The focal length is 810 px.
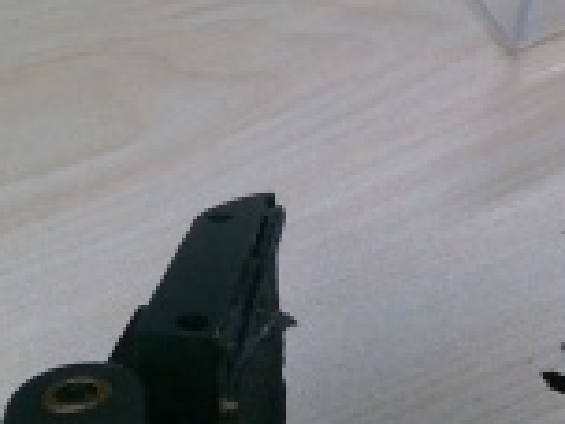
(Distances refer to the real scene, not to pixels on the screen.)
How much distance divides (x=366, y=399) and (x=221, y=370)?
0.248ft

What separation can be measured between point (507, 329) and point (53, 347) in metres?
0.085

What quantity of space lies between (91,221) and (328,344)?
0.056m

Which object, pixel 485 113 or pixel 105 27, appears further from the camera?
pixel 105 27

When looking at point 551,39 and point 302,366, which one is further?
point 551,39

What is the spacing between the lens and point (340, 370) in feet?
0.485

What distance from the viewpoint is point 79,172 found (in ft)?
0.577

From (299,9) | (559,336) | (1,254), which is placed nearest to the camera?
(559,336)

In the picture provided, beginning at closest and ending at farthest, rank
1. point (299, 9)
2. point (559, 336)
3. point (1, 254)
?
point (559, 336), point (1, 254), point (299, 9)

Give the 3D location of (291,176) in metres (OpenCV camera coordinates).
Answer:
(0.002, -0.007, 0.170)

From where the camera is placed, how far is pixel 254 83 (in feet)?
0.602

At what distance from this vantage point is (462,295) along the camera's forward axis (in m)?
0.153

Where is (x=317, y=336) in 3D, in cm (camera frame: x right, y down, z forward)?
(0.7, 2.3, 15.2)

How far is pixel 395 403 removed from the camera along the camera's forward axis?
144 millimetres

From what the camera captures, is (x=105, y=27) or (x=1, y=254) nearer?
(x=1, y=254)

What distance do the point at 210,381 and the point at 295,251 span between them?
8.8 cm

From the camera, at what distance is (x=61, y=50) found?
7.63 inches

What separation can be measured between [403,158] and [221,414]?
0.343 ft

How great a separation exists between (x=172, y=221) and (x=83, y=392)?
0.096 meters

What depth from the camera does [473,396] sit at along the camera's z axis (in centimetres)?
14.3

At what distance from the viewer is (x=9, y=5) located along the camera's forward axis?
0.203 metres

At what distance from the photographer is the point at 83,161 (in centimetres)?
17.7

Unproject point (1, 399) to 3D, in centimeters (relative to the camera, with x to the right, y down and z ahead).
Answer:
(-5.1, 3.4, 15.2)
